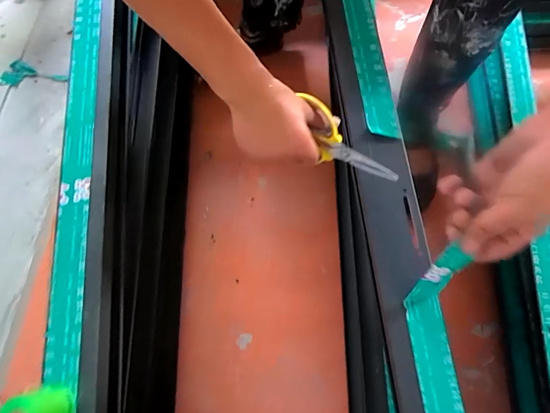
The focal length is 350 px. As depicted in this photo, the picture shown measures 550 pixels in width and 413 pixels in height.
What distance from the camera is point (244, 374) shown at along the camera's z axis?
0.70 meters

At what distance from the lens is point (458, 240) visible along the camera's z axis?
29.1 centimetres

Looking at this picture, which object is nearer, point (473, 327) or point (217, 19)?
point (217, 19)

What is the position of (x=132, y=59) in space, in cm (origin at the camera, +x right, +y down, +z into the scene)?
(-25.3, -26.3, 64.6)

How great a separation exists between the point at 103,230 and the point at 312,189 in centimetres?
44.9

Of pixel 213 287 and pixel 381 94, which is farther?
pixel 213 287

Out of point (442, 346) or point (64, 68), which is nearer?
point (442, 346)

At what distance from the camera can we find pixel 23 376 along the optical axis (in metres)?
0.80

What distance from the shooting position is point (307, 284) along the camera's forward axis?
29.13 inches

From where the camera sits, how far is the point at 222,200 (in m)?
0.82

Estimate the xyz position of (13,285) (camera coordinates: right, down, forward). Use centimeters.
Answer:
(-56.8, 17.3, 80.6)

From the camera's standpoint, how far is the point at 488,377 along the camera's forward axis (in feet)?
2.13

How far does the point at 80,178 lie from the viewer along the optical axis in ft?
1.67

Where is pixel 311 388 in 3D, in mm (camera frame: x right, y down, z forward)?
(71, 347, 666)

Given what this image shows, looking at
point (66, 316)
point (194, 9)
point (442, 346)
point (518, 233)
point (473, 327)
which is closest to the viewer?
point (518, 233)

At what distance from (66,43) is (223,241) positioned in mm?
777

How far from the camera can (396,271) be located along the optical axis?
420mm

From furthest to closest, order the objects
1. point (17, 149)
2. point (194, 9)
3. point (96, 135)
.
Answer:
point (17, 149) → point (96, 135) → point (194, 9)

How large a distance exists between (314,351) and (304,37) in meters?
0.77

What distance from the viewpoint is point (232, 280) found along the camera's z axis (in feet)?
2.50

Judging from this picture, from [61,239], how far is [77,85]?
24.0 cm

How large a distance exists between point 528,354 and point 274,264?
1.634 feet

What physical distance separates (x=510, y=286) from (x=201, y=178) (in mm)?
681
